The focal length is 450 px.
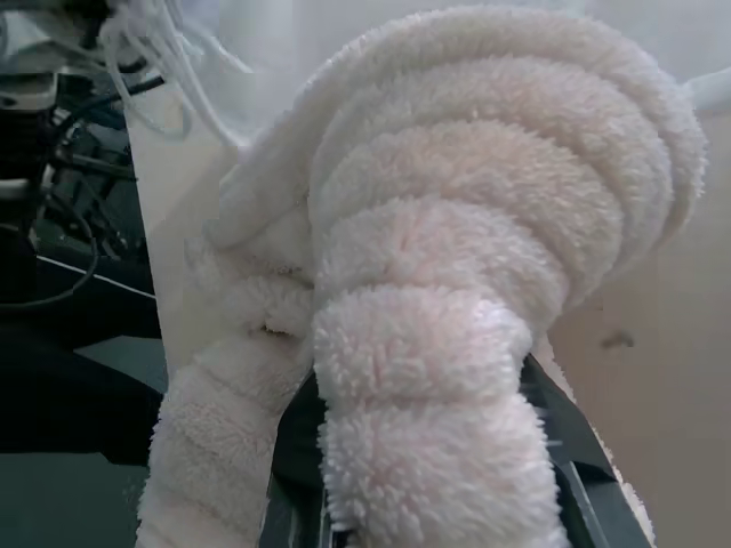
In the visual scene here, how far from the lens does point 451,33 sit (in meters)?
0.064

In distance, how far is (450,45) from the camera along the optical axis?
64 mm

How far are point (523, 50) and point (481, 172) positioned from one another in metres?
0.020

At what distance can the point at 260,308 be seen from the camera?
10.5 centimetres

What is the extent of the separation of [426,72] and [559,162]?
23 millimetres

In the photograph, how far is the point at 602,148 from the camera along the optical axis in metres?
0.061

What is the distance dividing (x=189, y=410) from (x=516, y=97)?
0.282ft

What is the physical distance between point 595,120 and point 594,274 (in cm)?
2.1

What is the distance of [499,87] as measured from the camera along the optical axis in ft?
0.205

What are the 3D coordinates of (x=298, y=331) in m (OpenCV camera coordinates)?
(-0.014, 0.013, 0.101)

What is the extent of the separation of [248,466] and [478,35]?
0.086m

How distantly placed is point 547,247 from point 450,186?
0.015 m

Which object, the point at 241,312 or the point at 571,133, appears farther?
the point at 241,312

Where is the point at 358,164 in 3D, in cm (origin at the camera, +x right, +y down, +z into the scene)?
(0.0, -1.6, 6.5)

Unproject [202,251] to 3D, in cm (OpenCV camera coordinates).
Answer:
(-3.9, -0.6, 11.2)

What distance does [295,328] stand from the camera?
0.101 metres

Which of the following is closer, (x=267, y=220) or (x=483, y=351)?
(x=483, y=351)

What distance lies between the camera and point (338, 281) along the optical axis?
6.1 centimetres

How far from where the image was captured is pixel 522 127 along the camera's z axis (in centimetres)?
6.2

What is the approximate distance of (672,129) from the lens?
0.063 m
